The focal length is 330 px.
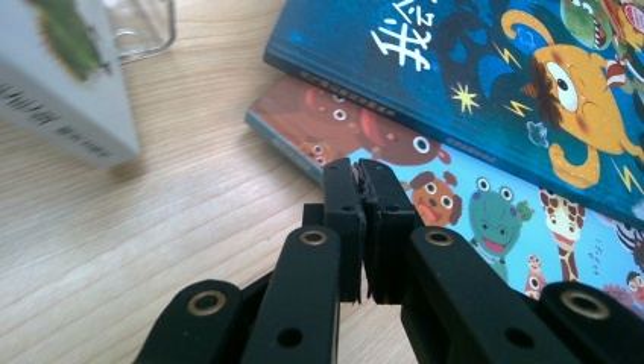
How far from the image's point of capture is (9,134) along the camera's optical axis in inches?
4.93

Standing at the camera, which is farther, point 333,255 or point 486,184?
point 486,184

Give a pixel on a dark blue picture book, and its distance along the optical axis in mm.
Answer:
(485, 69), 184 mm

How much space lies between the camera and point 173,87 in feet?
0.502

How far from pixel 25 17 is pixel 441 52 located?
6.69 inches

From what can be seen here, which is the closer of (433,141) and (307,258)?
(307,258)

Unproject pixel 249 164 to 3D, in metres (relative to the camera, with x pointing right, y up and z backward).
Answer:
(-0.033, 0.008, -0.152)

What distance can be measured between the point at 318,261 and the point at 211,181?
9.3 centimetres

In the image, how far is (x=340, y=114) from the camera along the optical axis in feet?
0.497

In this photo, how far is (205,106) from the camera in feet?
0.507

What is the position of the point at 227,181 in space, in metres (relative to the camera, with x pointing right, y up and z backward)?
(-0.042, 0.000, -0.145)

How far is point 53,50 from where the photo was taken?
3.55 inches

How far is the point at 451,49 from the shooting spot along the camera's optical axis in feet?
0.590

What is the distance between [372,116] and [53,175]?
0.134 metres

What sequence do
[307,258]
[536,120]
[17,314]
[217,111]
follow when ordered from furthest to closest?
[536,120]
[217,111]
[17,314]
[307,258]

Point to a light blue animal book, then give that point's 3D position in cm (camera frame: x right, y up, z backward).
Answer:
(485, 220), at (7.8, -1.8, -15.7)

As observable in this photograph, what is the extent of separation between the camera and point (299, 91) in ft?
0.487

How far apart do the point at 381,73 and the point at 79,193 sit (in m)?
0.138

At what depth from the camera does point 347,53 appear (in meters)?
0.154

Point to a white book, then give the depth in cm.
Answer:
(66,84), 9.0 cm
